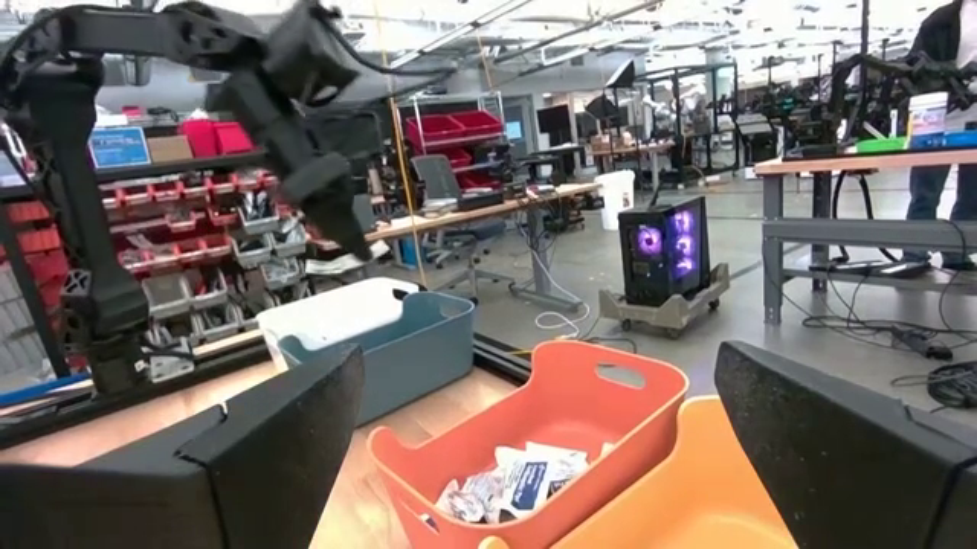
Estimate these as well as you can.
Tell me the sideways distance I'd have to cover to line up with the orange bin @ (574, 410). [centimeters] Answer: I'd say 6.4 cm right.
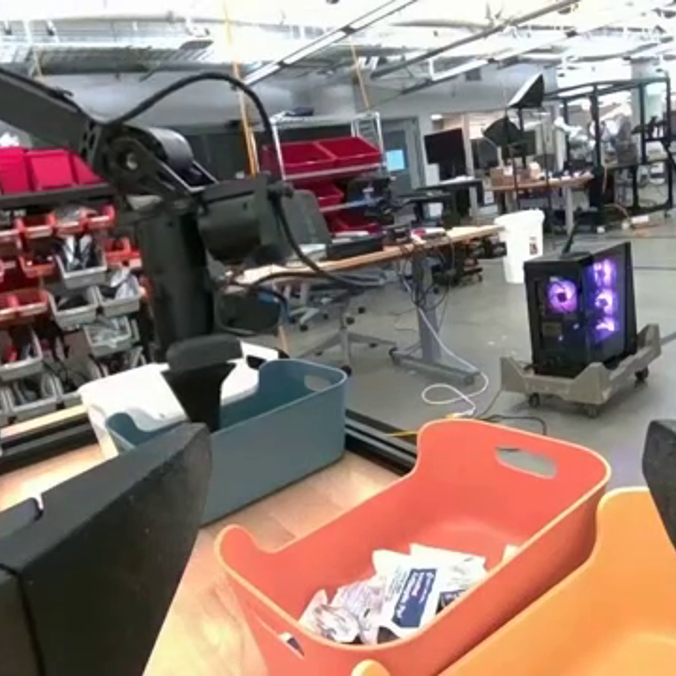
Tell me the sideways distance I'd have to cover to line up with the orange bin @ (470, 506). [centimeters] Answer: I'd say 6.4 cm right.
